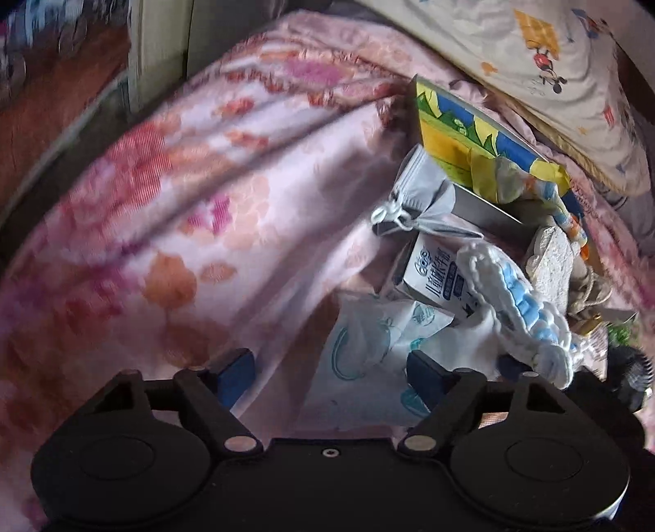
The 3D distance between the small carton @ (434, 274) and pixel (509, 278) comes to 5 centimetres.
The distance of pixel (428, 216) from the white-and-teal packet @ (364, 368) is about 12 centimetres.
In camera coordinates, the small carton @ (434, 274) has a depth of 21 centimetres.
Straight-line distance, pixel (112, 495) to pixel (299, 151): 23 centimetres.
